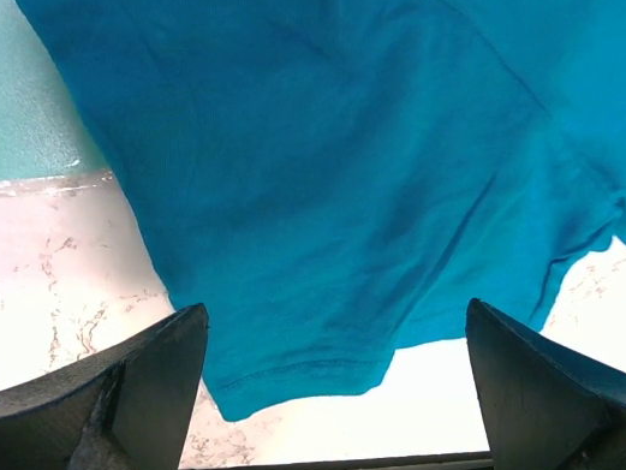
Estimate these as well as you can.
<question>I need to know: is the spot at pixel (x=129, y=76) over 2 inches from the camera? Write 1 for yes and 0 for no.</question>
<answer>1</answer>
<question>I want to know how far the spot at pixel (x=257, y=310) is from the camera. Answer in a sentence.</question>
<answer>Relative to the camera, the spot at pixel (x=257, y=310) sits at a depth of 0.178 metres.</answer>
